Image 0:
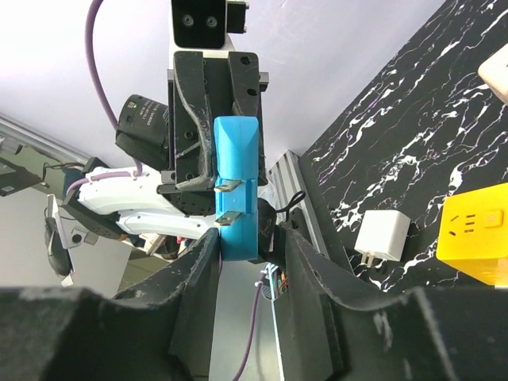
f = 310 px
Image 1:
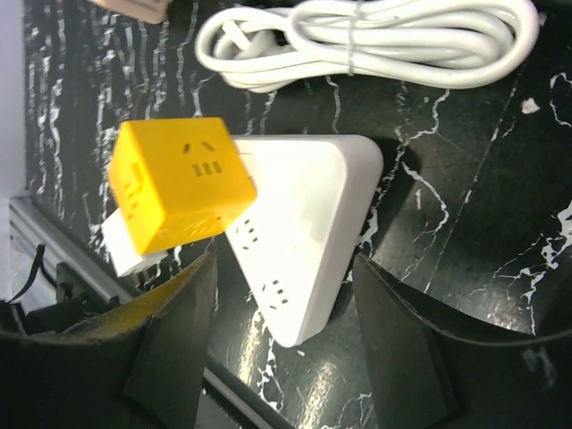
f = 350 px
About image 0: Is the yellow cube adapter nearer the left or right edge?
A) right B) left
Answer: A)
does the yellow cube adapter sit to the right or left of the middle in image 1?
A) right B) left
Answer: B)
